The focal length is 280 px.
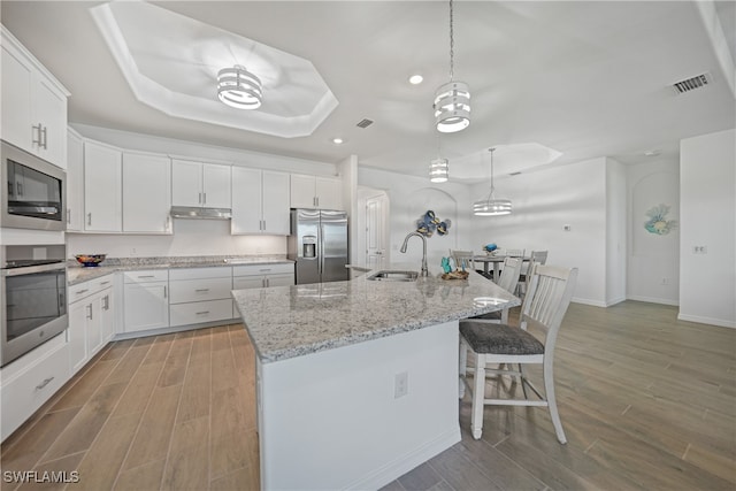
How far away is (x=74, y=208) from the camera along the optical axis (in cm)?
302

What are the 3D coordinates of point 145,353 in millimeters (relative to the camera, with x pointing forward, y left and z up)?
(2932, 2318, -1126)

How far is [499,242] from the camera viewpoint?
6668 mm

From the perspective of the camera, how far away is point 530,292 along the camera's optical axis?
2.03m

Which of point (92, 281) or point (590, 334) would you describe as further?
point (590, 334)

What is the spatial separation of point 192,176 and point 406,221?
407 cm

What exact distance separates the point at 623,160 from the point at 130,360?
7951mm

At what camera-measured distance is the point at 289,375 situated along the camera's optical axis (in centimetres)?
106

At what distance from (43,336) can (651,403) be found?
13.8 ft

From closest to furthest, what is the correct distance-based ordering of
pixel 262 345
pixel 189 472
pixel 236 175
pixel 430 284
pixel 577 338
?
1. pixel 262 345
2. pixel 189 472
3. pixel 430 284
4. pixel 577 338
5. pixel 236 175

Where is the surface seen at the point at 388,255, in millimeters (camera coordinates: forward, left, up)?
(6129, -438, -225)

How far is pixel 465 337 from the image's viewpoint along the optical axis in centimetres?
181

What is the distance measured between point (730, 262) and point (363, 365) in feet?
18.0

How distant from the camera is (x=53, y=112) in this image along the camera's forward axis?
6.77 feet

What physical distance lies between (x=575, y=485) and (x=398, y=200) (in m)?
5.25

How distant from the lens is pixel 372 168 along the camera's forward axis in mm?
5719

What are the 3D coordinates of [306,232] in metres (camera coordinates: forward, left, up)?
(4.39, 0.96, 0.20)

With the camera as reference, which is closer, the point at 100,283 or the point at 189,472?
the point at 189,472

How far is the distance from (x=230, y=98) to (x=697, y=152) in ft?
20.2

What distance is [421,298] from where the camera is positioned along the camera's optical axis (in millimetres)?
1535

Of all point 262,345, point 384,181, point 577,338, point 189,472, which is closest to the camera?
point 262,345

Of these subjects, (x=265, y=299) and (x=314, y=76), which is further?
(x=314, y=76)

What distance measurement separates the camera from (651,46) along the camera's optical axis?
2.14 m
